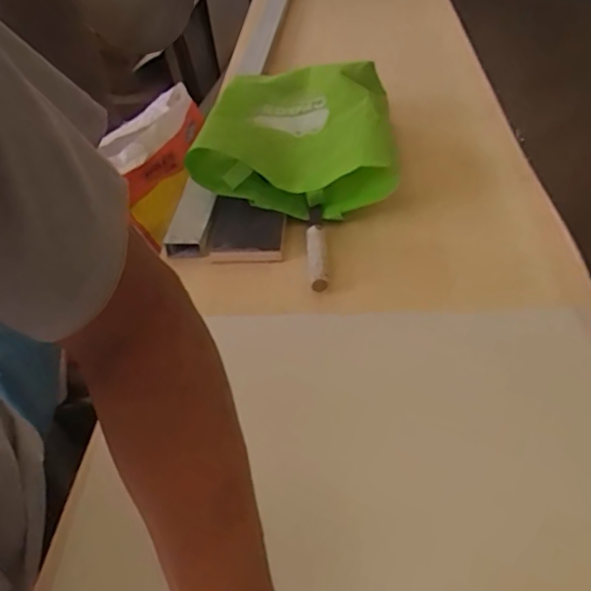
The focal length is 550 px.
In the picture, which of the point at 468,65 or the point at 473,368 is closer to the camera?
the point at 473,368

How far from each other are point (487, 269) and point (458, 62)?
0.813 meters

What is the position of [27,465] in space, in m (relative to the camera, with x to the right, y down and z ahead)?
(-0.243, 0.154, 0.495)

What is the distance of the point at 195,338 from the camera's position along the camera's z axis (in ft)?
0.993

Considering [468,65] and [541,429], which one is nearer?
[541,429]

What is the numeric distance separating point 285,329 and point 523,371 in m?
0.262

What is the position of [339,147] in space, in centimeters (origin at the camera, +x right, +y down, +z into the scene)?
(6.2, -21.0, 78.1)

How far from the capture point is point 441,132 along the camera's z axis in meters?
0.936

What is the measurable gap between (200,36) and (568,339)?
2010 mm

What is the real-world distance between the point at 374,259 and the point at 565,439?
1.044 ft

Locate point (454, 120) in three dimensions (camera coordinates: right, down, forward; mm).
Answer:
(284, -312, 980)

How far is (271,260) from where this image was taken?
0.719 meters

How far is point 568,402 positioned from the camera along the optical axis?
0.541 metres

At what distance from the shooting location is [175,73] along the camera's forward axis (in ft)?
6.593

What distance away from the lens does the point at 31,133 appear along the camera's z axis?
220 mm

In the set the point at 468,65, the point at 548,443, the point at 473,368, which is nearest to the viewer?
the point at 548,443

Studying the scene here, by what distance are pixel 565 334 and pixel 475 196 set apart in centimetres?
25.7

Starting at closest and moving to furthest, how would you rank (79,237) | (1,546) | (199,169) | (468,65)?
(79,237) < (1,546) < (199,169) < (468,65)

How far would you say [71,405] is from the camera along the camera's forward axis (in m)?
1.285

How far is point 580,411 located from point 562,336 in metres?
0.096

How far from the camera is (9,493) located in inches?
18.26

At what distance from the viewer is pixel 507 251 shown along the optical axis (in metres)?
0.691

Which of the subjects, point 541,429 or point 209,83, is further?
point 209,83
